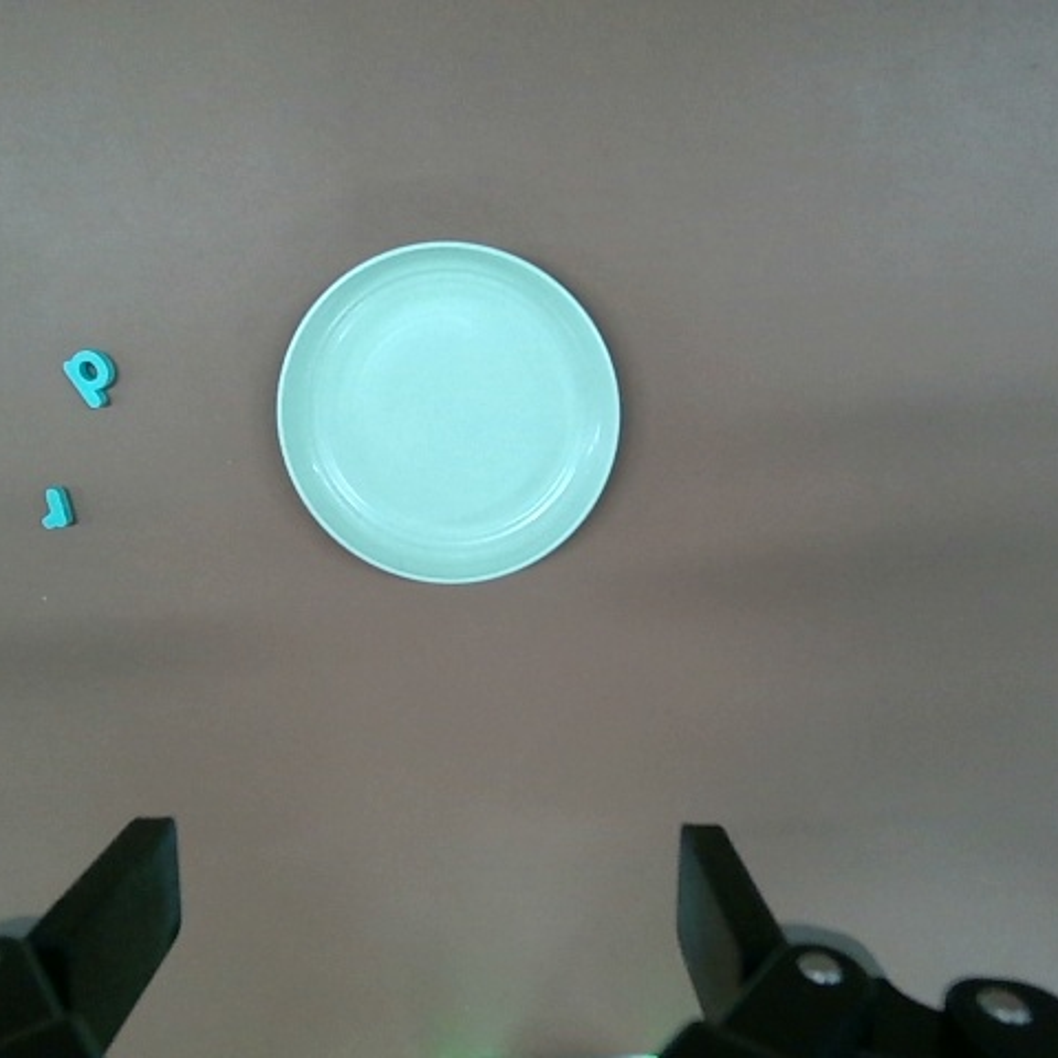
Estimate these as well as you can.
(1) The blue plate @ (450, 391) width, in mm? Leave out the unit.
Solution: 198
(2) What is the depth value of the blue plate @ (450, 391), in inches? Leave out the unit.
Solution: 20.0
